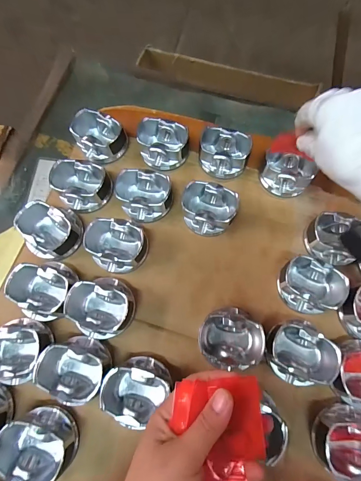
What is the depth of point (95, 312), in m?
0.31
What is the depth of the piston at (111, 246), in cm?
35.5
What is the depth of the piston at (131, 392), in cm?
30.7
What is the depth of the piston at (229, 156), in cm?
40.3
